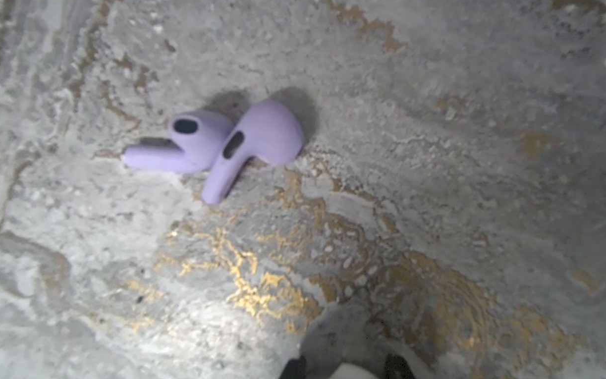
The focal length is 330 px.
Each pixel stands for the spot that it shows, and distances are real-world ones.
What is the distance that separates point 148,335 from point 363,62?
0.098 meters

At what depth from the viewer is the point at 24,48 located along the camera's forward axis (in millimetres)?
106

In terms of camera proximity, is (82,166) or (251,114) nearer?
(251,114)

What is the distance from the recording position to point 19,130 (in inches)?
4.27

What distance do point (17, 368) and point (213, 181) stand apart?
87 mm

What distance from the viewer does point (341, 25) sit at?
0.297 feet

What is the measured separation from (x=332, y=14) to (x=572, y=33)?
0.213 ft

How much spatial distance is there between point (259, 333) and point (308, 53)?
0.077 m

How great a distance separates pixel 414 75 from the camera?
0.289ft

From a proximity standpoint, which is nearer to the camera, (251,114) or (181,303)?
(251,114)

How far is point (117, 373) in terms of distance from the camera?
10.9 centimetres

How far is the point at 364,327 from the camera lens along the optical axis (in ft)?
0.312

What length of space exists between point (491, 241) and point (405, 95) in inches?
1.78

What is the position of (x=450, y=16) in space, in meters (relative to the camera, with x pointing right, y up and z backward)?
(0.040, 0.044, -0.085)

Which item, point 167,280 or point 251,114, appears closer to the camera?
point 251,114

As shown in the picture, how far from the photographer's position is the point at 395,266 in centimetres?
9.2

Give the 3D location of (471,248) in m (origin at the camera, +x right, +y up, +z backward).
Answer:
(0.048, -0.016, -0.088)

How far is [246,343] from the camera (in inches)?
3.99

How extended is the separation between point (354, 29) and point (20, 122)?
10.0cm

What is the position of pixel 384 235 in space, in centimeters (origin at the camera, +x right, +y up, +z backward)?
(2.4, -1.2, -9.2)

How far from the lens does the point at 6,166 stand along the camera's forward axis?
0.110 metres
